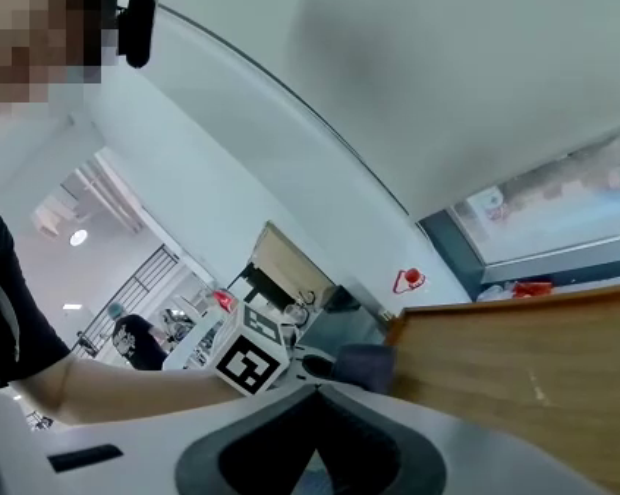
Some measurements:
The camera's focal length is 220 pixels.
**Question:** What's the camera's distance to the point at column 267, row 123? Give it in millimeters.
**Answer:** 484 mm

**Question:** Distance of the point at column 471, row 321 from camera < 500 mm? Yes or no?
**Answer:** yes

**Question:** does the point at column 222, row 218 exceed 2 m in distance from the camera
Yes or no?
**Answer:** no

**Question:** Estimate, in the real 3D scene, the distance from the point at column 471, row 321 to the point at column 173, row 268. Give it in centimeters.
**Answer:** 783.3 cm

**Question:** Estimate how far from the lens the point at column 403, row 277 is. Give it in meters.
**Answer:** 0.486 m

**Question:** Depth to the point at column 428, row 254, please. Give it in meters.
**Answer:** 0.553 m

